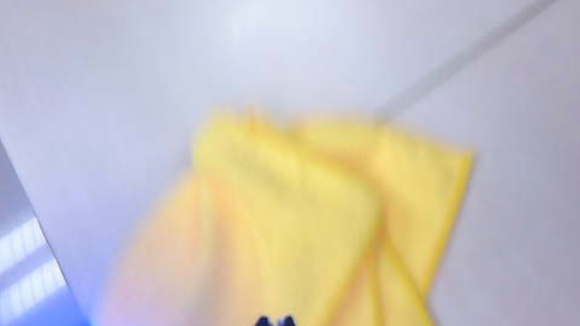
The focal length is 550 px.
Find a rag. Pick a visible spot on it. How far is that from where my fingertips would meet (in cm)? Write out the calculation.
Where the fingertips would meet: at (274, 324), depth ~ 9.6 cm
Rag: at (320, 246), depth ~ 29.4 cm
Ahead = object depth - fingertip depth = 29.4 - 9.6 = 19.8 cm
Right of the fingertips ~ 0.6 cm
Down from the fingertips ~ 3.5 cm
Straight-line distance = sqrt(ahead**2 + right**2 + down**2) = sqrt(19.8**2 + 0.6**2 + 3.5**2) = 20.1 cm
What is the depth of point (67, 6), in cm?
38.7
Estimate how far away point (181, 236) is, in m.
0.32
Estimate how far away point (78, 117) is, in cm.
35.2
